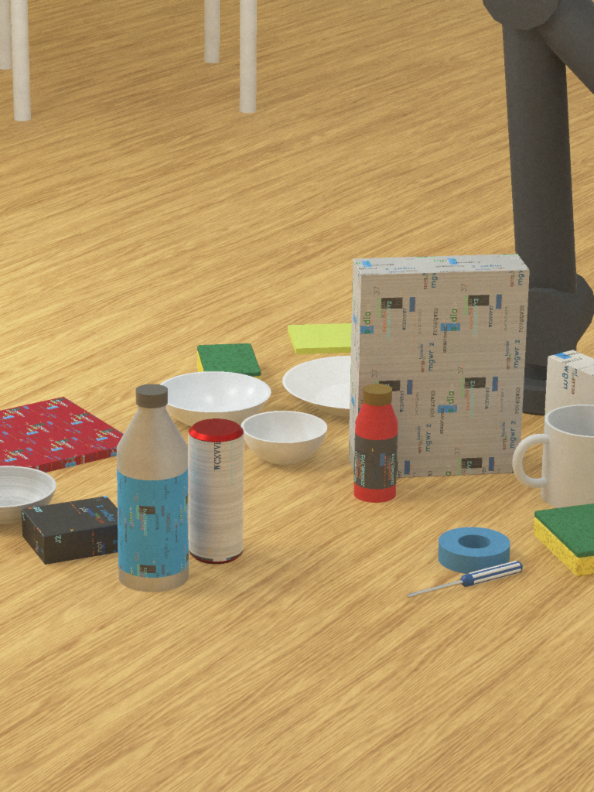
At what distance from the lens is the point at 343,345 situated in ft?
9.285

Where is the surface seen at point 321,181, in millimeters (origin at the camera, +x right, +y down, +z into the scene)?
(37, -326, 3542)

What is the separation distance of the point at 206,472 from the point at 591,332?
2.748 ft

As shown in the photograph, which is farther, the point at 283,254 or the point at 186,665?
the point at 283,254

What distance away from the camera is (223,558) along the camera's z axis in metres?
2.254

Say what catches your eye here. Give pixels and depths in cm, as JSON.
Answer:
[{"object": "tile", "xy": [320, 338], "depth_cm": 285.3}, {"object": "can", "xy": [216, 491], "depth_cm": 222.7}]

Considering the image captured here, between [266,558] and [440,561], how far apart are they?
16.9 cm

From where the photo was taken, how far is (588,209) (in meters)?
3.420

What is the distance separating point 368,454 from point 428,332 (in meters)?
0.142

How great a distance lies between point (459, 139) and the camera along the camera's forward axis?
3786 millimetres

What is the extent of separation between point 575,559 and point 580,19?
0.611 m

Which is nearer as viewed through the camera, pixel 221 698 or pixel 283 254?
pixel 221 698

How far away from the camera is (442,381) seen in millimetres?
2432

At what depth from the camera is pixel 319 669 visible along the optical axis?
2.058 metres

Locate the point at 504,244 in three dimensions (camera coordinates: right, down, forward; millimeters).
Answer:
(289, -211, 3250)

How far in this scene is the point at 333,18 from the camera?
466.9 cm

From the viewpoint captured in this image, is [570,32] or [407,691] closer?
[407,691]

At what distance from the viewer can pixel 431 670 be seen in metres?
2.058
